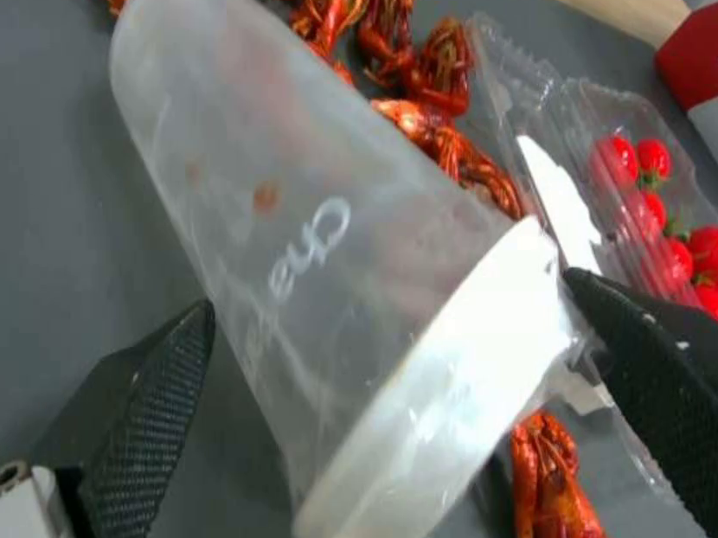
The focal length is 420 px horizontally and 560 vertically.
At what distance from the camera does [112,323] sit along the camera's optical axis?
0.142m

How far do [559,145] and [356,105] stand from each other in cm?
20.2

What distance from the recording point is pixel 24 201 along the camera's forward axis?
148mm

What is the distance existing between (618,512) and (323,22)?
230 mm

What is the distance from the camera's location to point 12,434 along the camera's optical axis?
0.392ft

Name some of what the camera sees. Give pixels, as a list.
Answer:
- clear white-lidded plastic cup (317, 257)

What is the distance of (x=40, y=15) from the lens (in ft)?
0.600

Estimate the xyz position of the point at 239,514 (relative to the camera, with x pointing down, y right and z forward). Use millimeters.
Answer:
(59, -38, 134)

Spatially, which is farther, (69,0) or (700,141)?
(700,141)

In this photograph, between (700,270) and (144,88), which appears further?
(700,270)

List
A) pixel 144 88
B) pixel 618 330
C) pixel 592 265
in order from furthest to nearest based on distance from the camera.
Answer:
1. pixel 592 265
2. pixel 144 88
3. pixel 618 330

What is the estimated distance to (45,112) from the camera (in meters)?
0.165

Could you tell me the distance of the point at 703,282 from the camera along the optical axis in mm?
265

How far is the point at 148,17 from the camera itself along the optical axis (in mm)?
139

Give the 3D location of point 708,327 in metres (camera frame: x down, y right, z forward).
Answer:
(0.009, 0.072, 0.086)

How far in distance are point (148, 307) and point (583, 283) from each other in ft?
0.459

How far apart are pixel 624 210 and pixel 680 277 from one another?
0.041 meters

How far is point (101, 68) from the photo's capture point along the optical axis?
18.4cm
